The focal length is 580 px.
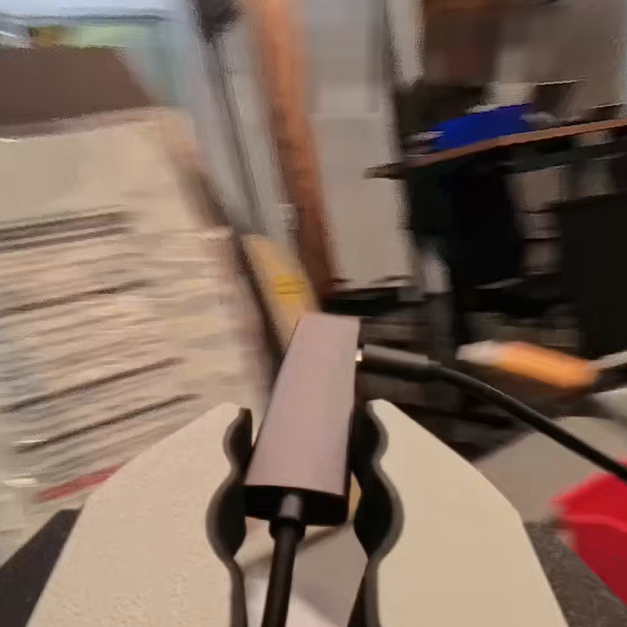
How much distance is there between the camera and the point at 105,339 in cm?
39.4

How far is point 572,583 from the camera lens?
0.075 m

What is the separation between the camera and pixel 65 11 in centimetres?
382.4

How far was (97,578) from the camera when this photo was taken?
7.4cm

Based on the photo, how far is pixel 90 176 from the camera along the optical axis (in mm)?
423

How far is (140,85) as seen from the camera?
0.545 m

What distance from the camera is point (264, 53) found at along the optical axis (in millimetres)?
3129

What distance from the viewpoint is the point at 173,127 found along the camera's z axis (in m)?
0.461

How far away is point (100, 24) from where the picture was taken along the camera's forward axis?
156.60 inches
